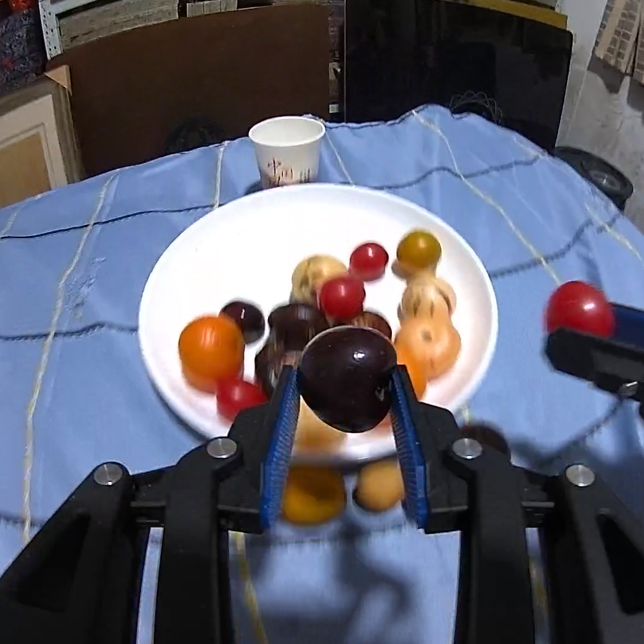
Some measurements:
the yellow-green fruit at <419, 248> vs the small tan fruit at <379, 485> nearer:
small tan fruit
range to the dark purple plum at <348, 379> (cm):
10
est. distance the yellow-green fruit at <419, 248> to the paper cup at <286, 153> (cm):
15
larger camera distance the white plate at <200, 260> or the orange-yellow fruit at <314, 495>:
white plate
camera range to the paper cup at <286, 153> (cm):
32
